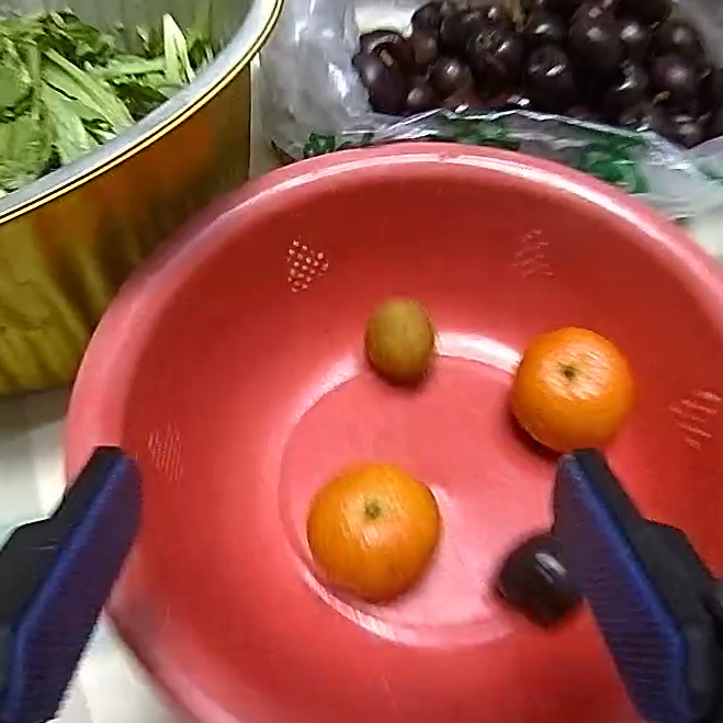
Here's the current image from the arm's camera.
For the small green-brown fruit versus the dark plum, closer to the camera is the dark plum.
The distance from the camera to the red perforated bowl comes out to 19.9 cm.
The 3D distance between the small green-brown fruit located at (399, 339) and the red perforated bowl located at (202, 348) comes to 6.4 cm.
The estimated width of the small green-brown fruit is 2.3 cm.
